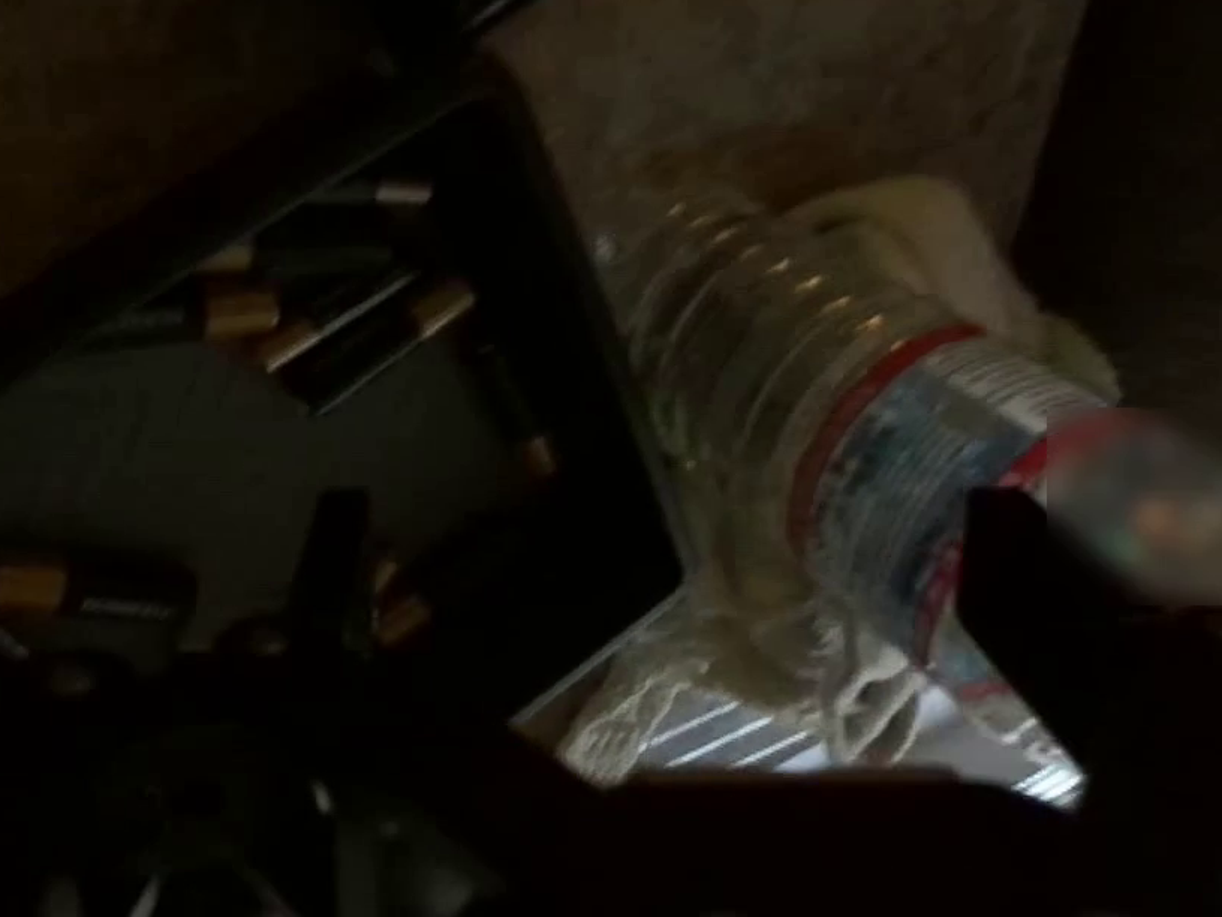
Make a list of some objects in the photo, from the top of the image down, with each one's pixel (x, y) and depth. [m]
- black and copper battery: [393, 194]; 0.237 m
- black and copper battery: [342, 238]; 0.235 m
- black and copper battery: [204, 309]; 0.222 m
- black and copper battery: [315, 312]; 0.243 m
- black and copper battery: [328, 375]; 0.253 m
- black and copper battery: [496, 381]; 0.281 m

